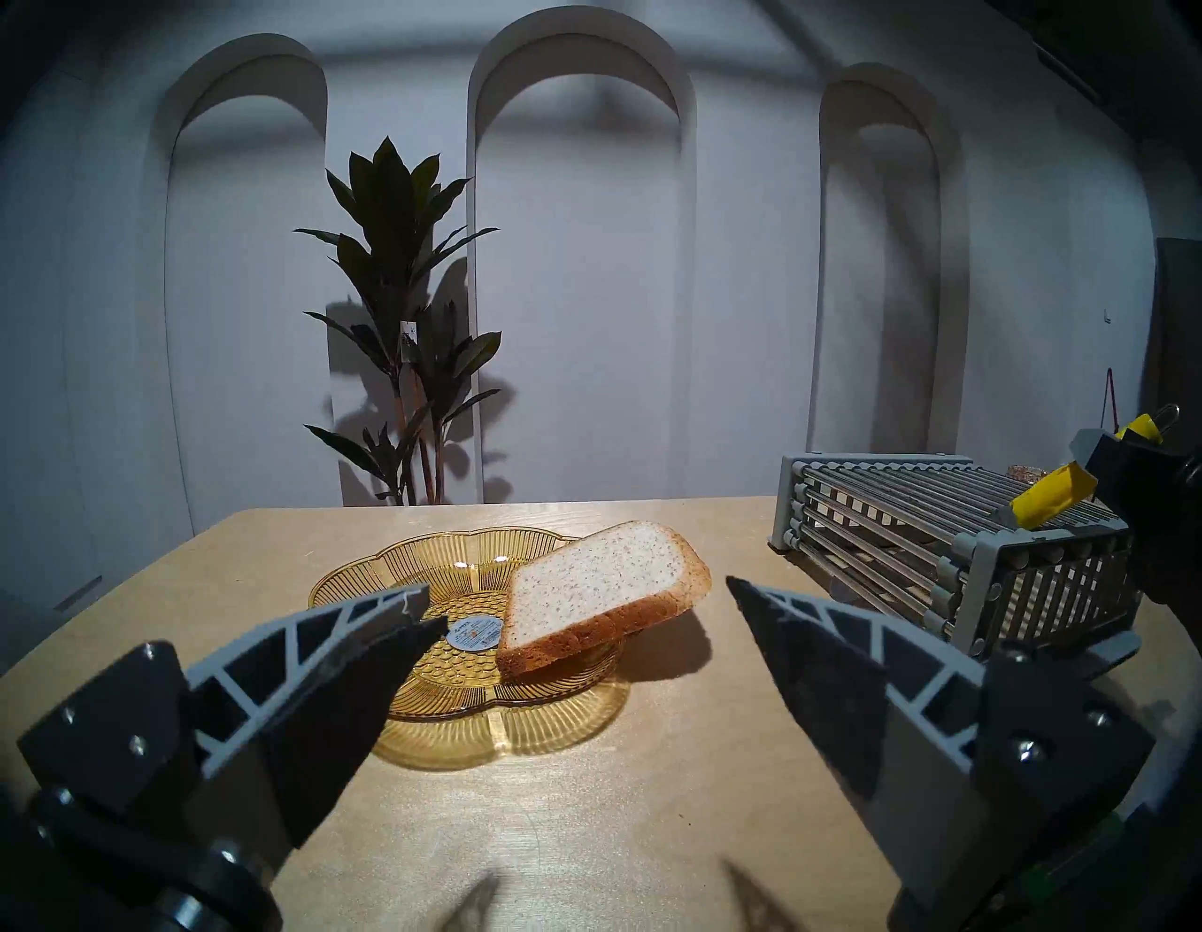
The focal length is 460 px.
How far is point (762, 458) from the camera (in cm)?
175.3
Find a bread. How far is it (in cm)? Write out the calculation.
Location: (636, 574)
Edges: (503, 627), (694, 552)
Size in pixels = sqrt((694 - 503)**2 + (627 - 552)**2) = 205 px
Physical size ~ 12.9 cm
Distance = focal length * physical size / size in pixels = 460 * 12.9 / 205 = 28.9 cm
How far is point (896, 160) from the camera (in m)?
1.745
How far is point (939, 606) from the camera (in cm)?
23.0
